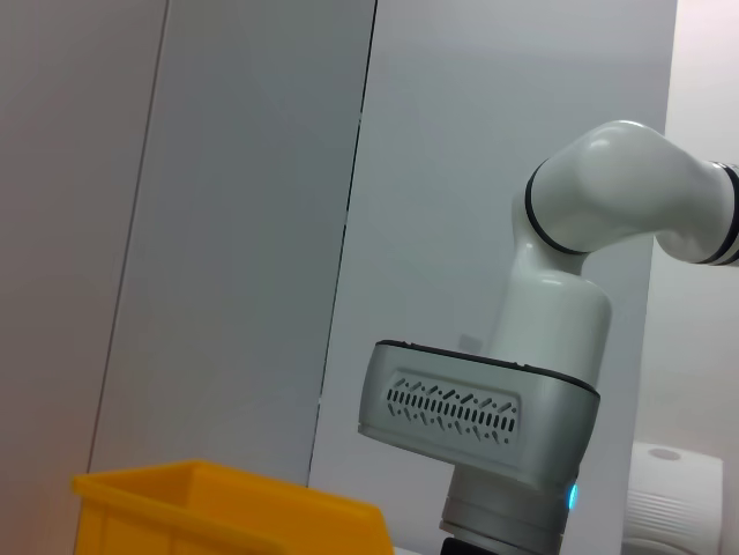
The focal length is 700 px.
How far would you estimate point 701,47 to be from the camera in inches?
103.33

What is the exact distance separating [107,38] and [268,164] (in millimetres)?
258

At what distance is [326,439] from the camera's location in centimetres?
97.2

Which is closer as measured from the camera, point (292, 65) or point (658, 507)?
point (292, 65)

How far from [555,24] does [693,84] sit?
196.6 centimetres

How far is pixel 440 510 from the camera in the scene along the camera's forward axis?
0.907 metres

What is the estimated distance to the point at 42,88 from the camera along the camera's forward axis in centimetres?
53.1

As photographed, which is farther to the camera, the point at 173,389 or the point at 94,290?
the point at 173,389

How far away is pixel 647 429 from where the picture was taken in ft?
8.910

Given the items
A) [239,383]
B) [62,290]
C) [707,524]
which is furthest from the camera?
[707,524]

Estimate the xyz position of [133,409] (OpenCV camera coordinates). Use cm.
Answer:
(-20.9, 11.8, 64.7)

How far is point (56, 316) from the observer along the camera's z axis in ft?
1.838

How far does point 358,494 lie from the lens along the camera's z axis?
37.26 inches

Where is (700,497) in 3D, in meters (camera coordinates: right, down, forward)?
(1.230, 0.787, 2.581)

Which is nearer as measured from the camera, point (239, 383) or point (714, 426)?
point (239, 383)

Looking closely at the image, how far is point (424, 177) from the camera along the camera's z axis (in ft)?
3.202

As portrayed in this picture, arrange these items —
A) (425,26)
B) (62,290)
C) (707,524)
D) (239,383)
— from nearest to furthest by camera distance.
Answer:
1. (62,290)
2. (239,383)
3. (425,26)
4. (707,524)

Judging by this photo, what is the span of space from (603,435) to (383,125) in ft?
1.666

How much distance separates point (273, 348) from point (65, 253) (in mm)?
337

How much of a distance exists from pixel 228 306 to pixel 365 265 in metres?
0.273

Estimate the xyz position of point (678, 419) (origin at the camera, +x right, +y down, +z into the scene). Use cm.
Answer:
(120.0, 52.3, 269.3)

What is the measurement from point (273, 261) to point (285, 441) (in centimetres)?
23.8

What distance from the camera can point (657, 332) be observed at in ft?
9.081
